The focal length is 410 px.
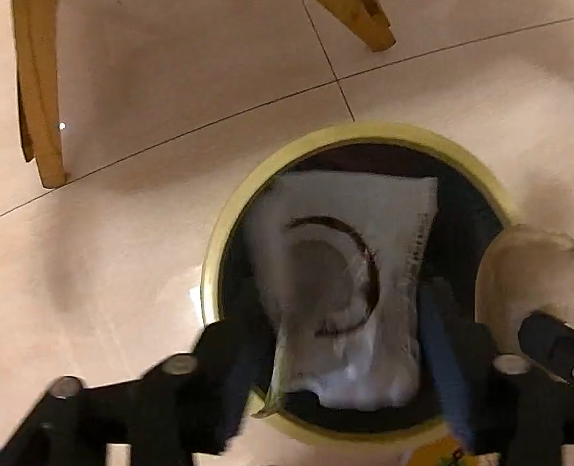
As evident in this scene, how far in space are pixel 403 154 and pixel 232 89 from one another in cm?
33.3

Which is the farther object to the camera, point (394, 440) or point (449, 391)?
point (394, 440)

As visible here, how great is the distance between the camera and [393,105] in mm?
534

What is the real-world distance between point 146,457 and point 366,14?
17.58 inches

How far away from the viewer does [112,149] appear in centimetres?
53.8

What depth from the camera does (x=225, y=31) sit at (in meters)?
0.55

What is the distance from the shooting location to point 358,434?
0.27 meters

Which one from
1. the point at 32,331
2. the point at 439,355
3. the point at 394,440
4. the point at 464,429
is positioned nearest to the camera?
the point at 464,429

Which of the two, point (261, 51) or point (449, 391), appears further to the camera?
point (261, 51)

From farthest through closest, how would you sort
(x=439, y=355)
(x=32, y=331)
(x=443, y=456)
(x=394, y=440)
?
(x=32, y=331) > (x=443, y=456) > (x=394, y=440) > (x=439, y=355)

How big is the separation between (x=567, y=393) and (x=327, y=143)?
23.3 cm

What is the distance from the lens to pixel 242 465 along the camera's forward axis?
518mm

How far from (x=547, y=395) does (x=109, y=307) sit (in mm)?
557

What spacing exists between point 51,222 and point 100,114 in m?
0.18

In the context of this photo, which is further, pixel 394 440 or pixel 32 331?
pixel 32 331

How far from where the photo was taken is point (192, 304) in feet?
1.72

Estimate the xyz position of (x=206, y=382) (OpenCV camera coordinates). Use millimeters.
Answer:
(-18, 32, 82)

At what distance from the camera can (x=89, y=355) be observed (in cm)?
52.4

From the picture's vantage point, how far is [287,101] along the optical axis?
0.54 m

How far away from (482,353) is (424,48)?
57.1 centimetres

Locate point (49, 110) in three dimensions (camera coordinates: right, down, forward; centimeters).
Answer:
(-23.7, -10.8, 33.5)

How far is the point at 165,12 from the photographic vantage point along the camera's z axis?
1.808 ft

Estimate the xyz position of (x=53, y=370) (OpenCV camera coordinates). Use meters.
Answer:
(-0.361, 0.218, 0.524)
